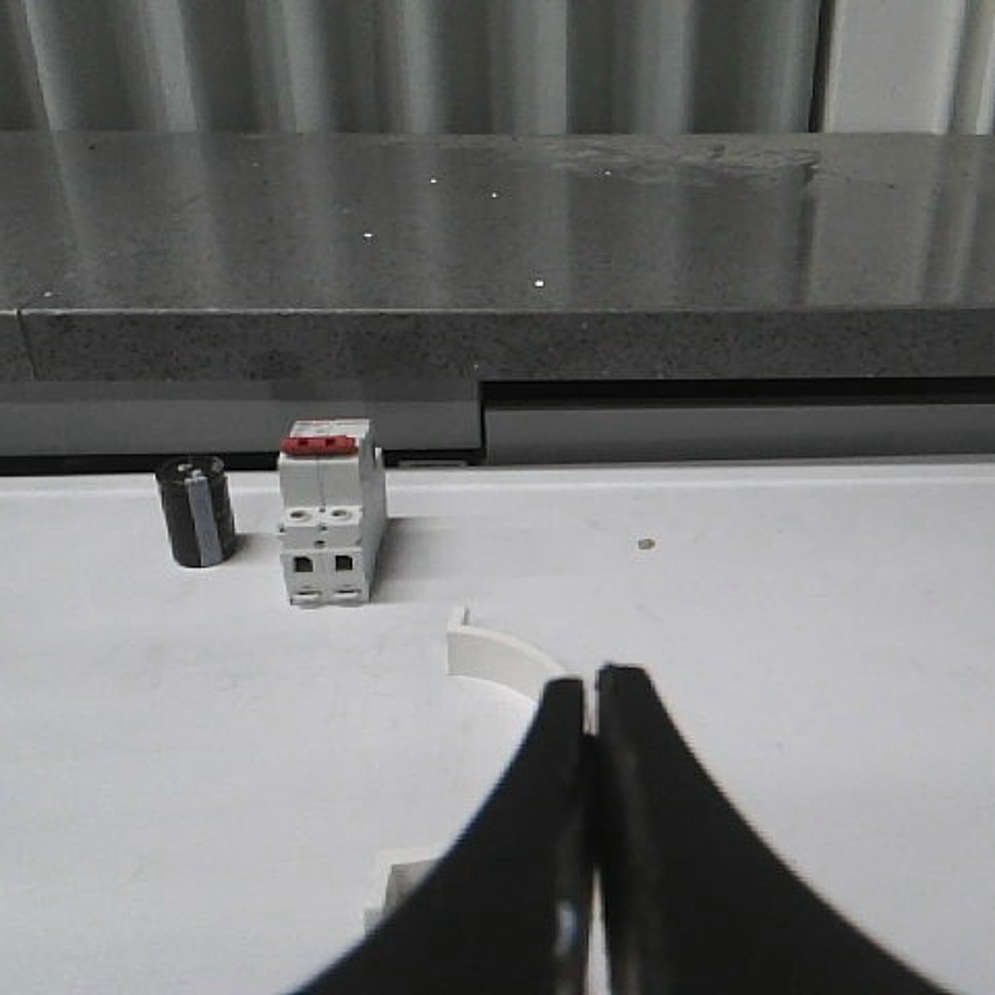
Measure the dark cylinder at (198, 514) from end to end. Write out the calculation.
Real size ≈ 5.1 cm
Edge pixels: (187, 457), (209, 565)
Size in the image = sqrt((209 - 187)^2 + (565 - 457)^2) = 110 px
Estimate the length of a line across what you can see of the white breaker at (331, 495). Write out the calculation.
Real size ≈ 8.0 cm
Edge pixels: (331, 421), (331, 602)
Size in the image = 602 - 421 = 181 px
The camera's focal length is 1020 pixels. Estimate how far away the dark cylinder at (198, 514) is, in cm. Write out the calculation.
Distance from the camera = focal length * real size / size in the image = 1020 * 5.1 / 110 = 47.3 cm
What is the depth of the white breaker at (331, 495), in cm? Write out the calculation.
Distance from the camera = focal length * real size / size in the image = 1020 * 8.0 / 181 = 45.1 cm
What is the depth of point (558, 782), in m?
0.088
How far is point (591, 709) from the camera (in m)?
0.137
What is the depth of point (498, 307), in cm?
52.8
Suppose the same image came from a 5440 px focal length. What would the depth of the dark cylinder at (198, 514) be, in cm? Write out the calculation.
Distance from the camera = focal length * real size / size in the image = 5440 * 5.1 / 110 = 252.2 cm
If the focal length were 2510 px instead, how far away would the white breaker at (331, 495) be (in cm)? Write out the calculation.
Distance from the camera = focal length * real size / size in the image = 2510 * 8.0 / 181 = 110.9 cm
